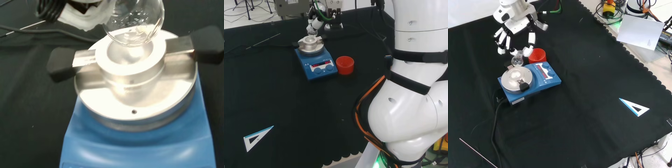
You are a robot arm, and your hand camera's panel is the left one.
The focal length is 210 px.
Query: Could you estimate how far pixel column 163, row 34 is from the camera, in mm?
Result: 268 mm
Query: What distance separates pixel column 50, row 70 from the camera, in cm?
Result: 23.9 cm
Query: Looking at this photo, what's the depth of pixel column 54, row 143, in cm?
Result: 31.2 cm
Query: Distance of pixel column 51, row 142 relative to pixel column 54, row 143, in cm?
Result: 0.6 cm
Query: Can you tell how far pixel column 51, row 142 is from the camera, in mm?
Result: 314 mm
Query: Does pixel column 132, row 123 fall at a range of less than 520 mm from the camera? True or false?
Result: True
